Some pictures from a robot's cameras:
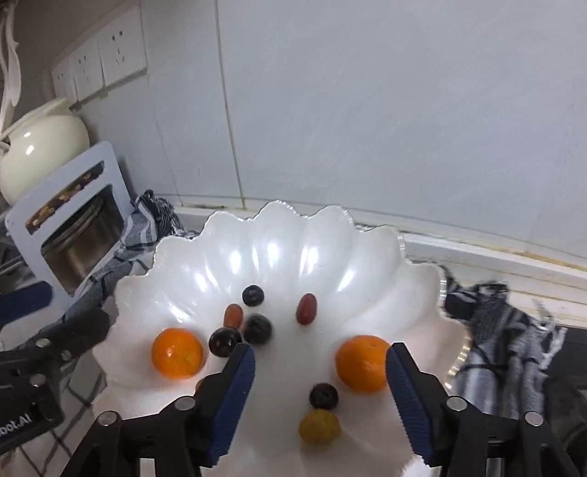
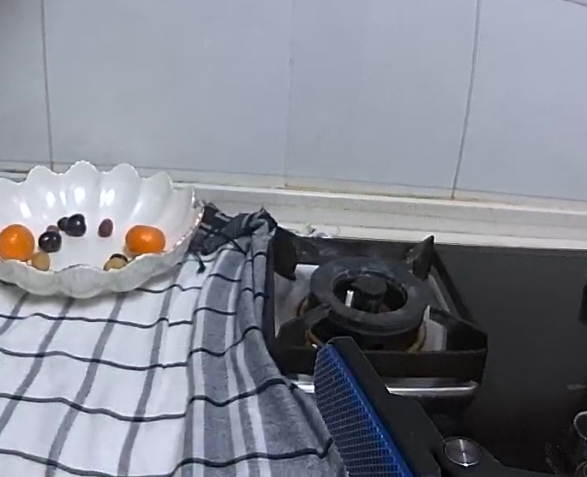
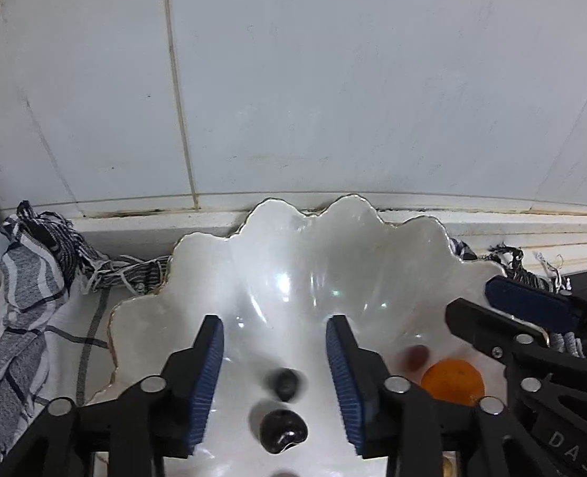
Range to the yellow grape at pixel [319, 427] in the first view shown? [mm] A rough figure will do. 154 millimeters
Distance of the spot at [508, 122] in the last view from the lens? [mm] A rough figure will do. 203 millimeters
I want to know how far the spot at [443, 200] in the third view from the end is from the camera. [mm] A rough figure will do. 252 millimeters
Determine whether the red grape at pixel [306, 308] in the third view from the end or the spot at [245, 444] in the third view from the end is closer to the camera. The spot at [245, 444] in the third view from the end
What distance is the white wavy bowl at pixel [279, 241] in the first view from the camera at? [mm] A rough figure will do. 292 millimeters
